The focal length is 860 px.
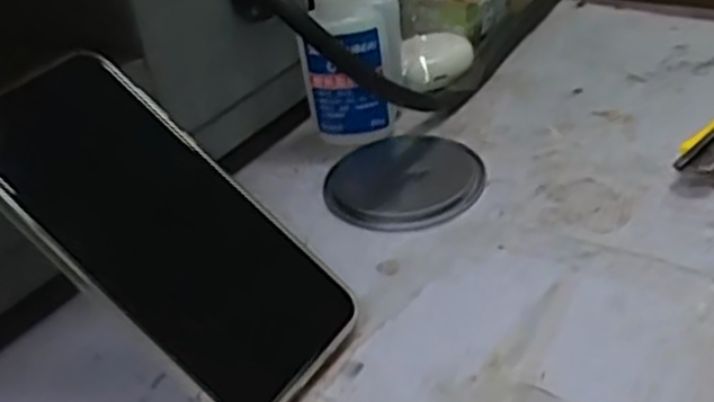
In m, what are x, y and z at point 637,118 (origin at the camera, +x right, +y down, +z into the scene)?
(0.158, -0.046, 0.473)

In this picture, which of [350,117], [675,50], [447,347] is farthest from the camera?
[675,50]

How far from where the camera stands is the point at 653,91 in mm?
496

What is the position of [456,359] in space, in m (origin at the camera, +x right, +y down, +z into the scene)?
(0.039, 0.062, 0.339)

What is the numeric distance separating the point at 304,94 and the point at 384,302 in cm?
16.0

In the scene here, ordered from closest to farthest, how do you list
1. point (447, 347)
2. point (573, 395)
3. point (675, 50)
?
point (573, 395) < point (447, 347) < point (675, 50)

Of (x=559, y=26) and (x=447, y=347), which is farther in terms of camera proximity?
(x=559, y=26)

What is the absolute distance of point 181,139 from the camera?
36.8 cm

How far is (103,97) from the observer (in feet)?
1.192

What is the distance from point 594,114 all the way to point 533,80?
0.062 meters

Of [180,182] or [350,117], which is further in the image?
[350,117]

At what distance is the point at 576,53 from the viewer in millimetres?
545

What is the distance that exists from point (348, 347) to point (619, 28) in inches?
12.94

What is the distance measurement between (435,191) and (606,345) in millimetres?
126

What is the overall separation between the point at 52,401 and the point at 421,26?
1.048ft

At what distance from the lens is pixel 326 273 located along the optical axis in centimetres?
36.2

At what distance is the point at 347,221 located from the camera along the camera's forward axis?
0.424 meters

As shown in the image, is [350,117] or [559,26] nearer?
[350,117]

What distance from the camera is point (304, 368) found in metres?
0.339

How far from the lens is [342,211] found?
43.1cm

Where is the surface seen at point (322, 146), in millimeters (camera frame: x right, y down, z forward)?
(-19, -31, 486)

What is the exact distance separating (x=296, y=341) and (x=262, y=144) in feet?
0.581

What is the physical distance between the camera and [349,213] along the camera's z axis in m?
0.429
